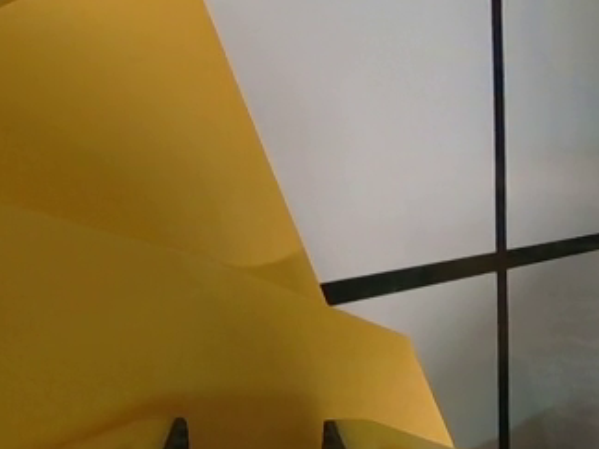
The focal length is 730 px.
The image puts the folded paper located at column 26, row 274 at a depth of 3 in.
The camera sees the surface at column 391, row 248 at a depth of 5 in.
The actual distance between the folded paper located at column 26, row 274 and the surface at column 402, row 241 is close to 3 in.
The surface at column 67, row 422 lies at a distance from the surface at column 206, row 78 of about 2 in.
The surface at column 470, row 111 is at a depth of 6 in.
Seen from the camera, the surface at column 206, row 78 lies at a depth of 4 in.
Between the surface at column 187, row 63 and the surface at column 402, row 241, the nearer to the camera turns out to be the surface at column 187, row 63.
Going straight from the surface at column 470, row 111 to the surface at column 159, row 126 covers 3 in.
